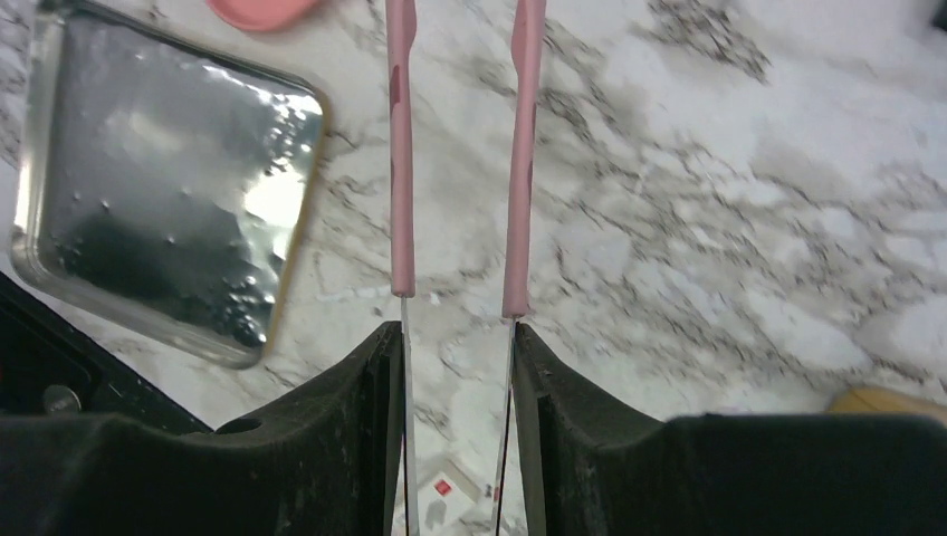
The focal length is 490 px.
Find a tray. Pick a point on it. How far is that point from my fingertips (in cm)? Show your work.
Where the fingertips would meet: pixel (459, 332), depth ≈ 14.9 cm
Tray: pixel (172, 136), depth ≈ 29.0 cm
Ahead = object depth − fingertip depth = 29.0 − 14.9 = 14.1 cm
Right of the fingertips ≈ -17.8 cm
Down from the fingertips ≈ -10.0 cm
Straight-line distance = √(ahead² + right² + down²) = √(14.1² + (-17.8)² + (-10.0)²) = 24.8 cm
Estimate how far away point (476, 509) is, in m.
0.318
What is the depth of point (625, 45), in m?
0.248
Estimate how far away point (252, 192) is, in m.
0.290
